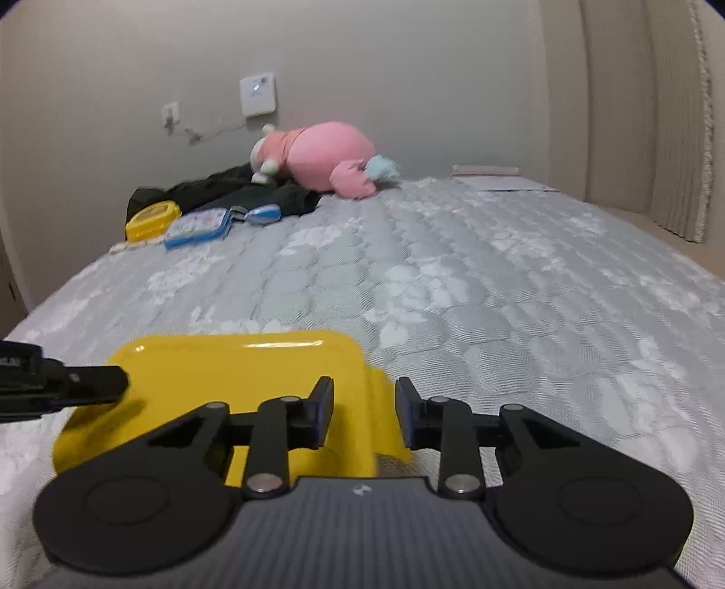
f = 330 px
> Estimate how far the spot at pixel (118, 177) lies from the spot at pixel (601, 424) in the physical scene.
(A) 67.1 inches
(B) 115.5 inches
A
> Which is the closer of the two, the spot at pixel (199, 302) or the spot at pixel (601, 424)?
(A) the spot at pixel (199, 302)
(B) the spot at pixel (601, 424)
B
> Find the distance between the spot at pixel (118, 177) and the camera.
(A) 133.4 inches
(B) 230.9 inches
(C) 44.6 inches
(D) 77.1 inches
C
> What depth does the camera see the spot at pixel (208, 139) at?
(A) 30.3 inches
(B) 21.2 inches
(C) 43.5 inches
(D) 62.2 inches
C
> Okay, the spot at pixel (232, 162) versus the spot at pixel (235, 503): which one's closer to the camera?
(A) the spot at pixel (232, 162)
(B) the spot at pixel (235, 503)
B
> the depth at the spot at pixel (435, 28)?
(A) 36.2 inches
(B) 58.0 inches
A
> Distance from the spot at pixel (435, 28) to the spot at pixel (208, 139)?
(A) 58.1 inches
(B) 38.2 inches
B
